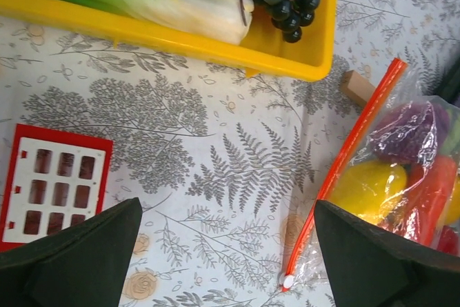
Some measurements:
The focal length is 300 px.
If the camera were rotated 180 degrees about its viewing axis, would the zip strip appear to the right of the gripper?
no
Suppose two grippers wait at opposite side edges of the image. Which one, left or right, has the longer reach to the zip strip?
left
